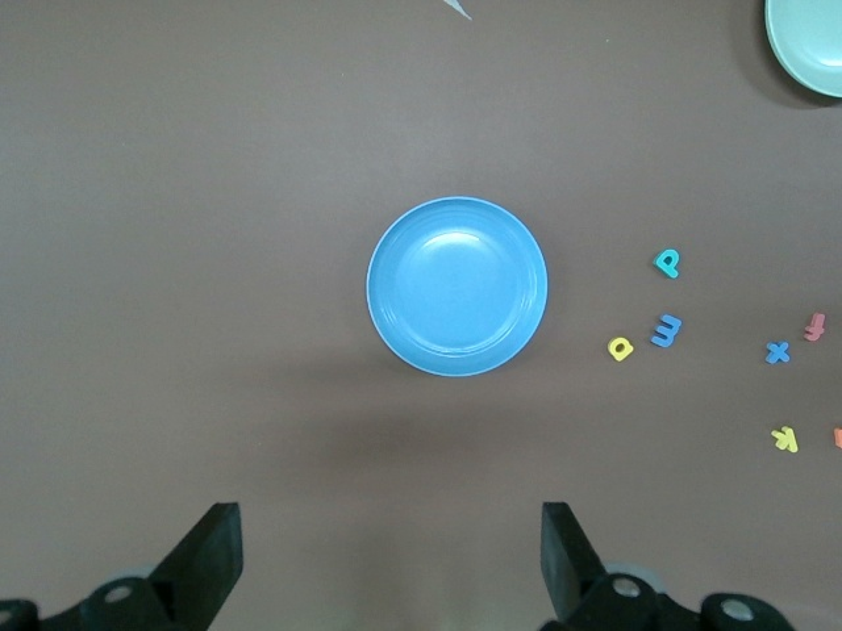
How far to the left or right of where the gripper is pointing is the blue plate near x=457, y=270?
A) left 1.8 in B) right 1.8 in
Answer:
B)
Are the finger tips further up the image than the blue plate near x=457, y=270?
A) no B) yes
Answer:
A)
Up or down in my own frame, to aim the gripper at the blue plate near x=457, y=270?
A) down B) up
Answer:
B)
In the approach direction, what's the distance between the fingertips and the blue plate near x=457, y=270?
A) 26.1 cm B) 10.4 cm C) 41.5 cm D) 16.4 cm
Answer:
C)
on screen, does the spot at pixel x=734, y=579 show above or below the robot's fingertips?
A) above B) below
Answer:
B)
